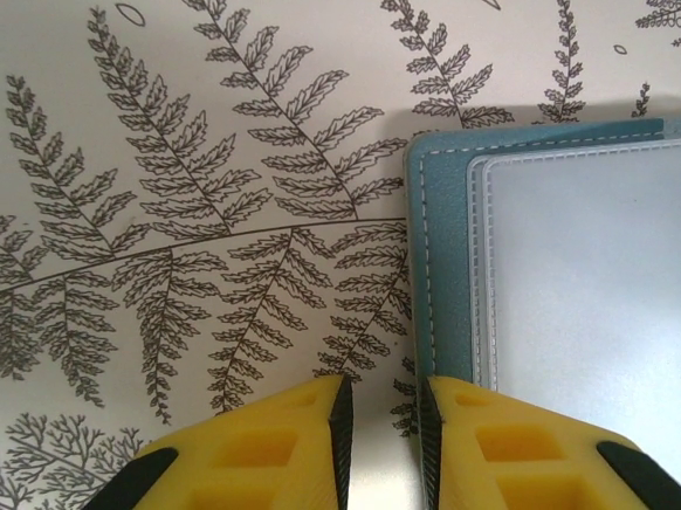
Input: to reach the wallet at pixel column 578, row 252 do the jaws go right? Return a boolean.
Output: True
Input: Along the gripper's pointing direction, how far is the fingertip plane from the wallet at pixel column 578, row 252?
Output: 0.016 metres.
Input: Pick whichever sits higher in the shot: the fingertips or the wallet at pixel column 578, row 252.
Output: The wallet at pixel column 578, row 252.
